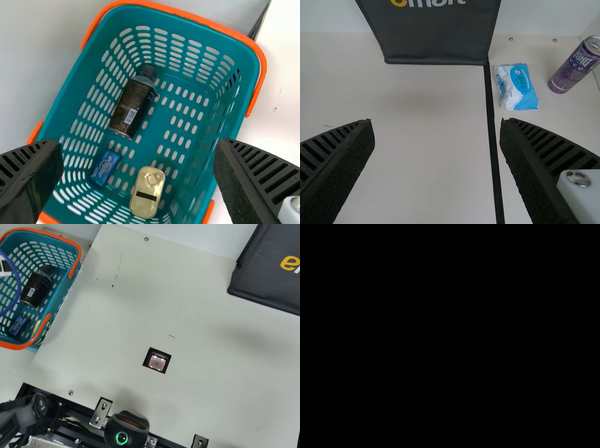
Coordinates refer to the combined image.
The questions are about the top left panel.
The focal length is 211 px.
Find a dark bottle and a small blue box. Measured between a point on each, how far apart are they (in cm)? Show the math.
Dark bottle: pixel (134, 107), depth ~ 43.9 cm
Small blue box: pixel (105, 167), depth ~ 46.5 cm
Gap across the image ~ 14.7 cm
Depth gap = 46.5 - 43.9 = 2.6 cm
Straight-line distance = sqrt(gap across the image**2 + depth gap**2) = sqrt(14.7**2 + 2.6**2) = 14.9 cm
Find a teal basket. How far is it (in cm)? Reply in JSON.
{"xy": [179, 14], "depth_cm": 33.8}
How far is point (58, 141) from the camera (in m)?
0.336
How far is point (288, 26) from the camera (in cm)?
37.4
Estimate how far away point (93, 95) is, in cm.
38.2
